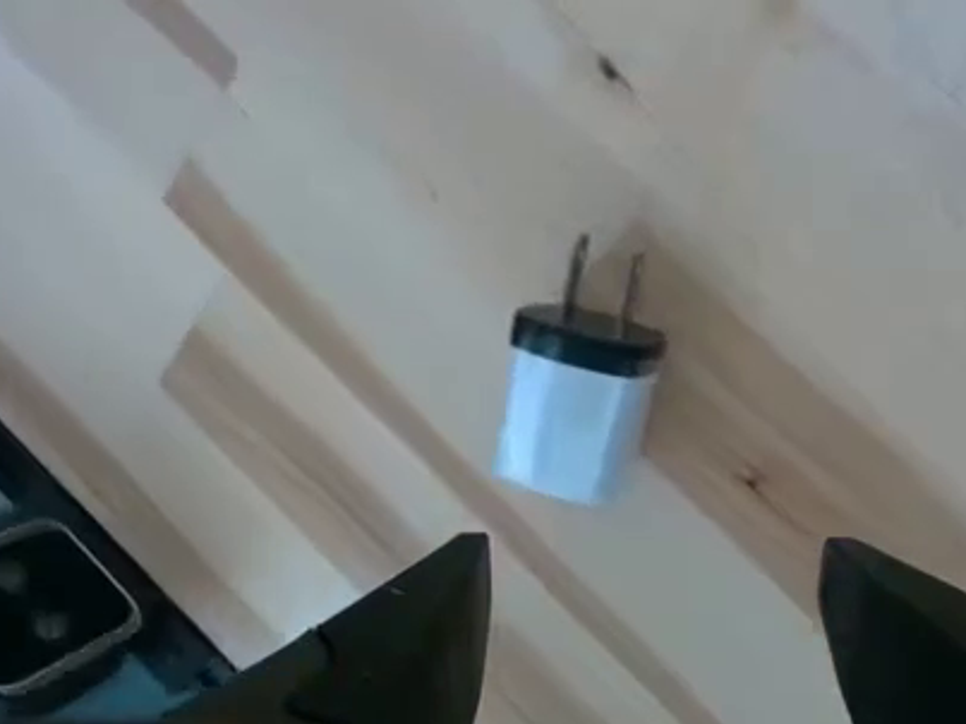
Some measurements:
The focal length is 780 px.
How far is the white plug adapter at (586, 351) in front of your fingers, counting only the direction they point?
49 mm
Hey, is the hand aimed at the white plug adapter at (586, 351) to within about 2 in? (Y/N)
Y
